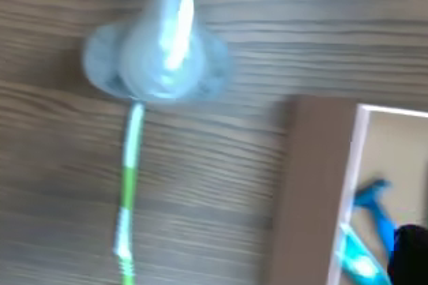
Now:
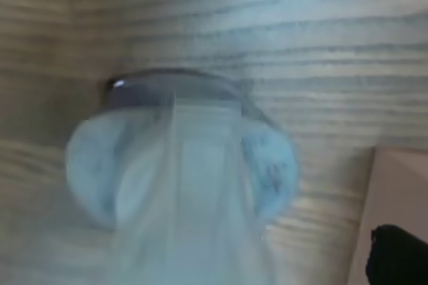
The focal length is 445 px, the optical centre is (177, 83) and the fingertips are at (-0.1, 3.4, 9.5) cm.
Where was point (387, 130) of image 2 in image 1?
[304, 81]
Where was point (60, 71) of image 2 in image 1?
[64, 32]
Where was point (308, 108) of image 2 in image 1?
[247, 64]
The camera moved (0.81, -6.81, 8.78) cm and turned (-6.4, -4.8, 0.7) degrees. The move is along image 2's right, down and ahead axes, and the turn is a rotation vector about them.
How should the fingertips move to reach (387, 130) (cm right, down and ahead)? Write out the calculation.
Match in image 1: (304, 81)
Lens distortion: small
Corrected for the turn = (304, 81) rotated by (6.4, 4.8, -0.7) degrees = (346, 28)
Parallax in y = 28 − 130 = -102 px
Pixels from centre = 28 − 83 = -55 px
Depth = (focal length × move down − pixels from centre × move ahead) ÷ parallax = (445 × (-6.81) − (-55) × 8.78) ÷ (-102) = (-3030.45 − (-482.9)) ÷ (-102) = -2547.55 ÷ (-102) = 25.0 cm
Right of the camera = (x − centre x) × depth ÷ focal length = (387 − 177) × 25.0 ÷ 445 = 11.8 cm
Down from the camera = (y − centre y) × depth ÷ focal length = (130 − 83) × 25.0 ÷ 445 = 2.6 cm
From the fingertips = (right, down, depth) − fingertips = (11.8, 2.6, 25.0) − (-0.1, 3.4, 9.5) = (11.9, -0.8, 15.5) cm
Between the fingers? no
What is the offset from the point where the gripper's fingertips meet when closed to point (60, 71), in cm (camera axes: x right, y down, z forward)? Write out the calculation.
Match in image 1: (64, 32)
Lens distortion: small
Corrected for the turn = (64, 32) rotated by (6.4, 4.8, -0.7) degrees = (100, -17)
Parallax in y = -17 − 71 = -88 px
Pixels from centre = -17 − 83 = -100 px
Depth = (focal length × move down − pixels from centre × move ahead) ÷ parallax = (445 × (-6.81) − (-100) × 8.78) ÷ (-88) = (-3030.45 − (-878)) ÷ (-88) = -2152.45 ÷ (-88) = 24.5 cm
Right of the camera = (x − centre x) × depth ÷ focal length = (60 − 177) × 24.5 ÷ 445 = -6.4 cm
Down from the camera = (y − centre y) × depth ÷ focal length = (71 − 83) × 24.5 ÷ 445 = -0.7 cm
From the fingertips = (right, down, depth) − fingertips = (-6.4, -0.7, 24.5) − (-0.1, 3.4, 9.5) = (-6.3, -4.1, 15.0) cm
Between the fingers? no
